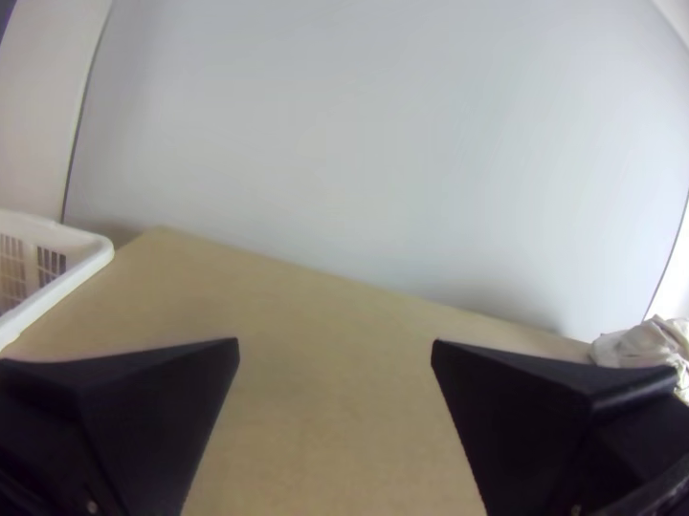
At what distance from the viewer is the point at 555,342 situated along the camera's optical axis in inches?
23.83

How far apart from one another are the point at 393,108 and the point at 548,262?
538mm

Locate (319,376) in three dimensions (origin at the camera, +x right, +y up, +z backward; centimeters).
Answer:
(-2.4, -11.6, -30.7)

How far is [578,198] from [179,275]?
2.864 ft

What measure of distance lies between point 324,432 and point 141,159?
64.2cm

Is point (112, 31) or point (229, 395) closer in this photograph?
point (229, 395)

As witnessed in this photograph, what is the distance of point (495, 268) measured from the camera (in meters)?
0.723

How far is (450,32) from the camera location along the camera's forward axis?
52.9 cm

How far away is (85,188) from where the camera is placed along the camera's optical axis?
59.0 cm

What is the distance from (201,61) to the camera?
1.716ft

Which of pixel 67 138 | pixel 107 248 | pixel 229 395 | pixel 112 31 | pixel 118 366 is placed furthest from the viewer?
pixel 67 138

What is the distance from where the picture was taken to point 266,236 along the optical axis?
65.9 cm

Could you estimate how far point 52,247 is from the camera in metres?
0.360

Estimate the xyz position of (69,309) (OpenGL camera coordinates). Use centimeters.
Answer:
(-27.4, -5.0, -24.2)

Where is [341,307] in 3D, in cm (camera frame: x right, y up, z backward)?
(-0.5, -7.0, -46.7)

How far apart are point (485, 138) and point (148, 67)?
72.1 cm

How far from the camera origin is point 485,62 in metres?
0.556

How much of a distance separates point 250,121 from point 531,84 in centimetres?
60.9

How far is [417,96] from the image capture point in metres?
0.579

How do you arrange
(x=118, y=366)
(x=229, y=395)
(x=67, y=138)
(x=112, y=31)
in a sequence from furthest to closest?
(x=67, y=138) > (x=112, y=31) > (x=229, y=395) > (x=118, y=366)

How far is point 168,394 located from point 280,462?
17.9cm

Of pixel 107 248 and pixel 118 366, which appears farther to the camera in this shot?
pixel 107 248

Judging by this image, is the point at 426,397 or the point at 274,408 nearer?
the point at 274,408
